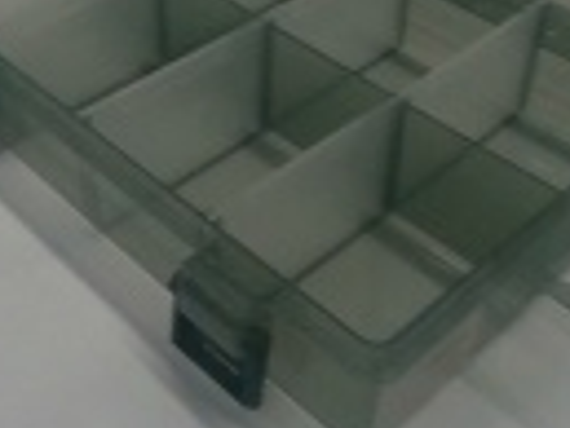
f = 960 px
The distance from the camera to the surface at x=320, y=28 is 285 millimetres.
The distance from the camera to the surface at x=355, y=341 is 188 millimetres.
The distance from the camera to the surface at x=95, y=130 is 230 millimetres.
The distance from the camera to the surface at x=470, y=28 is 297 millimetres.
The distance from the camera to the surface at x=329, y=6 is 283 millimetres.
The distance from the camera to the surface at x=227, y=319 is 209 millimetres.
